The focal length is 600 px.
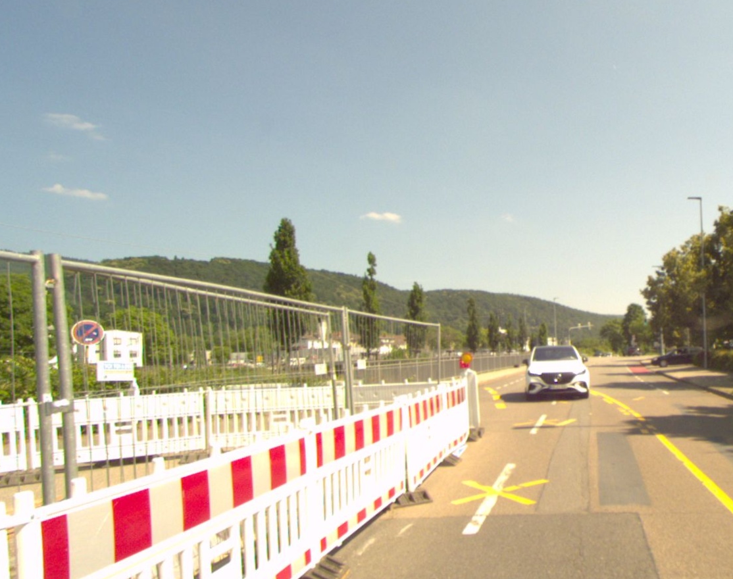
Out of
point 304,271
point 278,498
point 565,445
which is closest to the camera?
point 278,498

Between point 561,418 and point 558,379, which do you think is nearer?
point 561,418

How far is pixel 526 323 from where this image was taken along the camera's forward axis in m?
66.6

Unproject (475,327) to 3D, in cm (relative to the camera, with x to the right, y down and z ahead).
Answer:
(888, 298, 4718)

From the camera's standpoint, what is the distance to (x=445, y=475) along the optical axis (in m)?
7.91

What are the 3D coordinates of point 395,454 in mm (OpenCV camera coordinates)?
(337, 1635, 6027)

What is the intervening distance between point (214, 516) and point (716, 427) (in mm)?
10420

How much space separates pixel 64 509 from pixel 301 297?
1337 centimetres

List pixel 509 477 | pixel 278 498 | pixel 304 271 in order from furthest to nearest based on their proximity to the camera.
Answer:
1. pixel 304 271
2. pixel 509 477
3. pixel 278 498

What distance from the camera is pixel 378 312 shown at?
1094 inches

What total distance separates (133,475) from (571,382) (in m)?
11.1

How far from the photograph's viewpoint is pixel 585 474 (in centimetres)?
718

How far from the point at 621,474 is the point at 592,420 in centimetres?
573

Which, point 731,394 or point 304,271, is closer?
point 731,394

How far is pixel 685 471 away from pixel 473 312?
4074cm

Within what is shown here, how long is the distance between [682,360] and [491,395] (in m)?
24.5

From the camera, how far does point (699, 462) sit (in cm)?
734

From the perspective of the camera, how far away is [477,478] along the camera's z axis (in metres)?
7.66

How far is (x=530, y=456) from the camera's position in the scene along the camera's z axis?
8744mm

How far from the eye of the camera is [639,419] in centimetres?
1211

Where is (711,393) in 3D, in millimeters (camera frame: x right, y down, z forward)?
(11273, 3330, 17272)

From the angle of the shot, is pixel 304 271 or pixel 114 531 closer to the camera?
pixel 114 531

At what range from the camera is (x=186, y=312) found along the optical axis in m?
4.04
